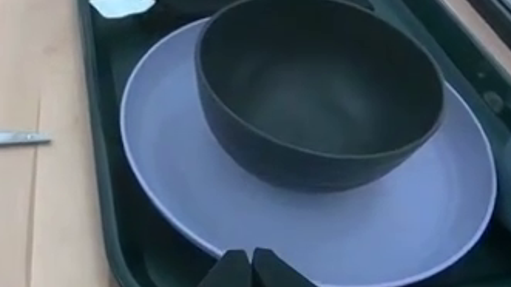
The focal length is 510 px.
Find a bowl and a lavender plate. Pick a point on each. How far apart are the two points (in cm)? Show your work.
Bowl: pixel (323, 85), depth ≈ 35.3 cm
Lavender plate: pixel (371, 238), depth ≈ 31.0 cm
Offset across the image ≈ 10.4 cm
Depth offset = 35.3 − 31.0 = 4.3 cm
Straight-line distance = √(offset across the image² + depth offset²) = √(10.4² + 4.3²) = 11.3 cm
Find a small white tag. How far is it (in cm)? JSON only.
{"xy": [124, 3], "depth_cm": 43.1}
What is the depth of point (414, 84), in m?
0.313
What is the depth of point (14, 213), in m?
0.308
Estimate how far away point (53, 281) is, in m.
0.282
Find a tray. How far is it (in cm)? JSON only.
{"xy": [158, 264], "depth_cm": 28.9}
